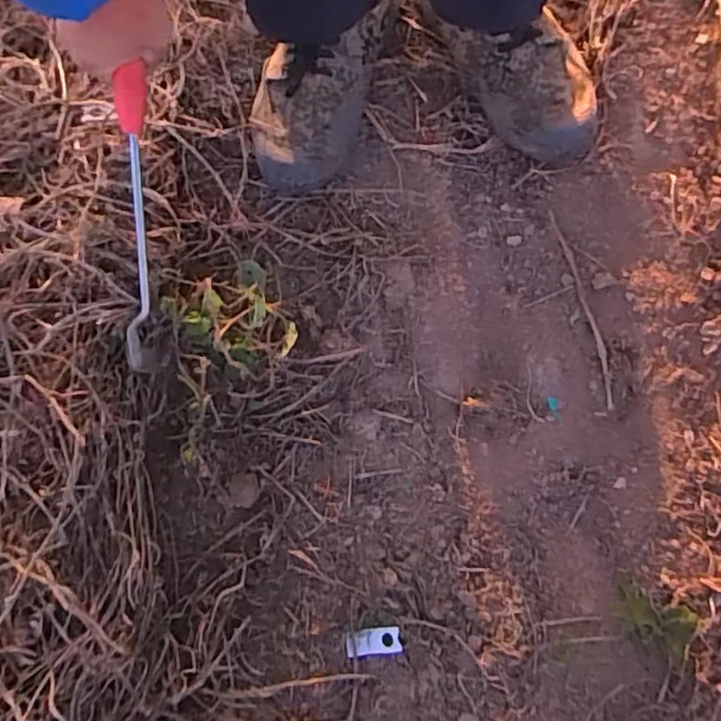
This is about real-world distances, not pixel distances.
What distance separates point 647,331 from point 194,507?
45.2 cm

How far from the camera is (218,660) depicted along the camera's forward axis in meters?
0.552

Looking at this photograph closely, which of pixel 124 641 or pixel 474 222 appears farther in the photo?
pixel 474 222

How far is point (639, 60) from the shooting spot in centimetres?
68.6

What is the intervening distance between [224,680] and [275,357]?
0.282m

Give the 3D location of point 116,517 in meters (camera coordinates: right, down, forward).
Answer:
(-0.199, 0.128, 0.538)

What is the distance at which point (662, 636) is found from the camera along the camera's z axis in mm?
552

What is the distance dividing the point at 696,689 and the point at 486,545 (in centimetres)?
20.1

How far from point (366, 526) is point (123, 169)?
392 mm

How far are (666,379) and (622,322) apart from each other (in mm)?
66

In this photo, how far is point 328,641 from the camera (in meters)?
0.566

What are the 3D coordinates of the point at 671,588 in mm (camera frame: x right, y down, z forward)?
(267, 195, 568)

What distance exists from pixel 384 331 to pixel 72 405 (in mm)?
287

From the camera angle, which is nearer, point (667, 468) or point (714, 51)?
point (667, 468)

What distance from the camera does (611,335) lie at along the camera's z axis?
0.630 m

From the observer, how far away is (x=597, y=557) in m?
0.581

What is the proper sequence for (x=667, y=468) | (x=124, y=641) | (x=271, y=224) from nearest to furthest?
(x=124, y=641) < (x=667, y=468) < (x=271, y=224)

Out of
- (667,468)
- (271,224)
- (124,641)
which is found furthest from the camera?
(271,224)

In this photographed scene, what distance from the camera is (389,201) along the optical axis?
67.1 centimetres

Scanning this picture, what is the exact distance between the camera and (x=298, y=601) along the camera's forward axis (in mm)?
575

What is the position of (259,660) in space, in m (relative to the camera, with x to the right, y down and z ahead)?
(-0.085, 0.254, 0.561)

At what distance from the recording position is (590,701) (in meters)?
0.551

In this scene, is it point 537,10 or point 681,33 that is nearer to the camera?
point 537,10
